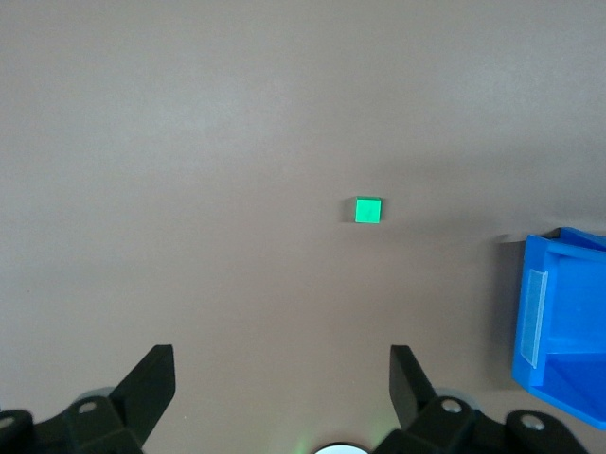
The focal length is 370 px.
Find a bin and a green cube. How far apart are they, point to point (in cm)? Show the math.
Bin: pixel (558, 322), depth: about 60.1 cm
Green cube: pixel (368, 209), depth: about 55.7 cm
Difference across the image: about 37.1 cm
Depth difference = 60.1 - 55.7 = 4.4 cm
Distance = sqrt(difference across the image^2 + depth difference^2) = sqrt(37.1^2 + 4.4^2) = 37.4 cm
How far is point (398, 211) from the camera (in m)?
0.579
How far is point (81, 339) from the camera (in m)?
0.673
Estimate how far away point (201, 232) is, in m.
0.608
